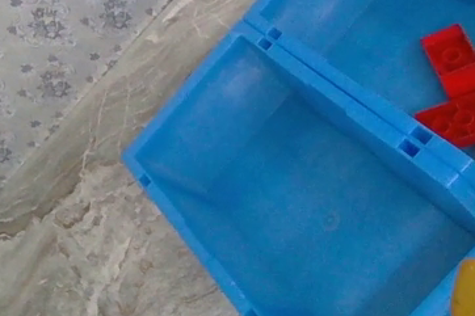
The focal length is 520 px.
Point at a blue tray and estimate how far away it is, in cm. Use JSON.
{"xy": [323, 214], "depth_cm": 43.0}
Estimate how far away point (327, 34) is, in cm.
47.0
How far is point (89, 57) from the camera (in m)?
0.648
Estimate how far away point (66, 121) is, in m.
0.656
